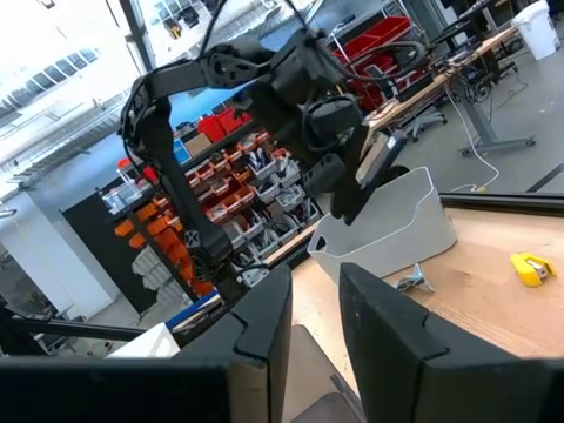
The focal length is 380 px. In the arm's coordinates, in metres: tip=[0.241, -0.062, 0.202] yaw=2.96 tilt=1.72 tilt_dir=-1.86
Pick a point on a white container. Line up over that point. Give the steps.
White container: at (401, 233)
Going straight down, the gripper lands: below the image
Error right in the image ≈ 0.085 m
Error up in the image ≈ 0.372 m
Image right, in the arm's axes = (cos(yaw), sin(yaw)) = (cos(2.96), sin(2.96)) = (-0.984, 0.181)
Image up, in the arm's axes = (-sin(yaw), cos(yaw)) = (-0.181, -0.984)
Move = error right · image right + error up · image up = 0.085 · (-0.984, 0.181) + 0.372 · (-0.181, -0.984) = (-0.151, -0.351) m
Goal = tip + move = (0.241, -0.062) + (-0.151, -0.351) = (0.090, -0.413) m
Distance to move = √((-0.151)² + (-0.351)²) = 0.382 m
Lined up already (within 0.02 m)? 0.382 ≥ 0.02, so no
